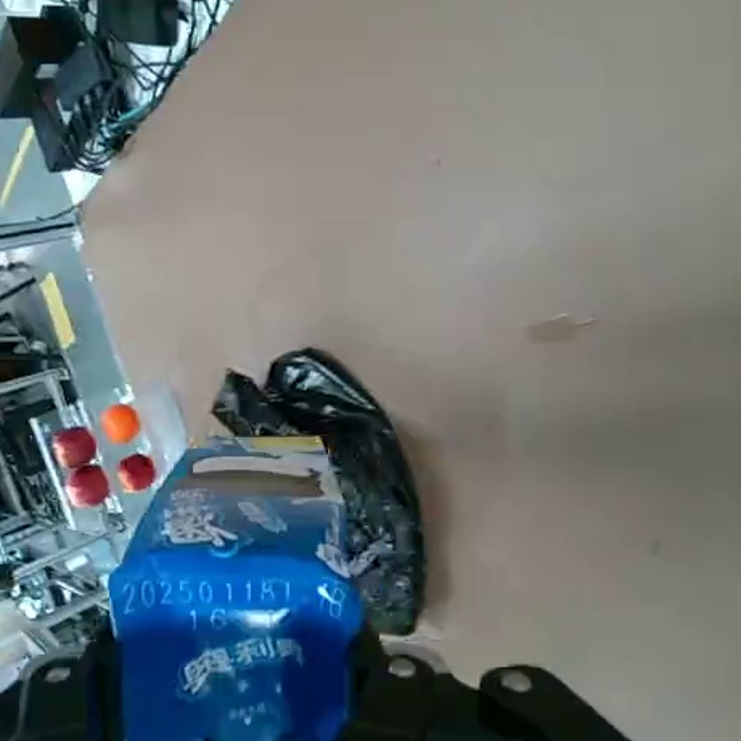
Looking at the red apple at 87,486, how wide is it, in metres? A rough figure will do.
0.07 m.
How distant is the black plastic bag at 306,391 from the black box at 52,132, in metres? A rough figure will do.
0.78 m.
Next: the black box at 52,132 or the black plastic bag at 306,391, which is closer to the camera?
The black plastic bag.
